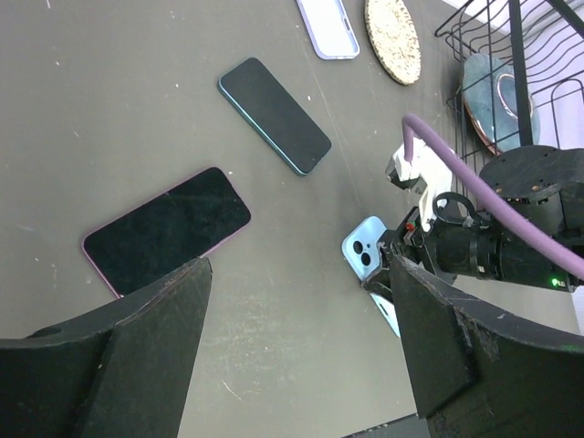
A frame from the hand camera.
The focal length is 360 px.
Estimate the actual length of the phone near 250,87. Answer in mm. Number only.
145

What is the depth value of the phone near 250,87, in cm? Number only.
41.2

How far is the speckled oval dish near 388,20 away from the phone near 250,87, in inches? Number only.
12.4

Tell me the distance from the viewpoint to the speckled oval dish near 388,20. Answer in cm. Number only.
58.0

